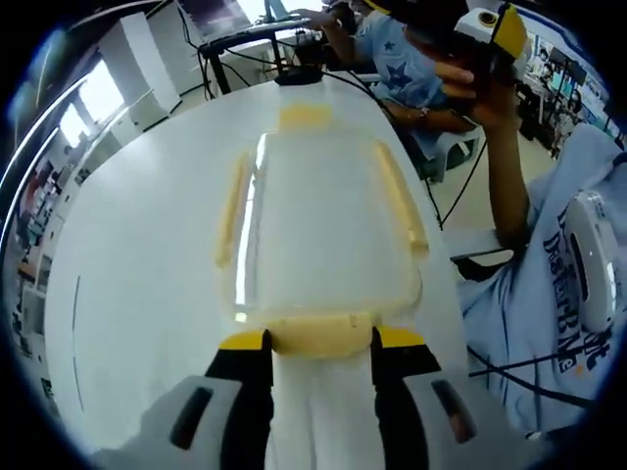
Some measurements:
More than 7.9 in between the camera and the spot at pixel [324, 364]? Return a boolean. false
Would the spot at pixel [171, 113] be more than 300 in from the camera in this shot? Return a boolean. false
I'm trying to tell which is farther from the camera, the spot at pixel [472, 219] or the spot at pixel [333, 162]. Probably the spot at pixel [472, 219].
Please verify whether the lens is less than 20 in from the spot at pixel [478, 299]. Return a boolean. true
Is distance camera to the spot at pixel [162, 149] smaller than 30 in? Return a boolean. true
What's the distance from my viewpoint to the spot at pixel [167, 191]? Looks like 8.8 in.
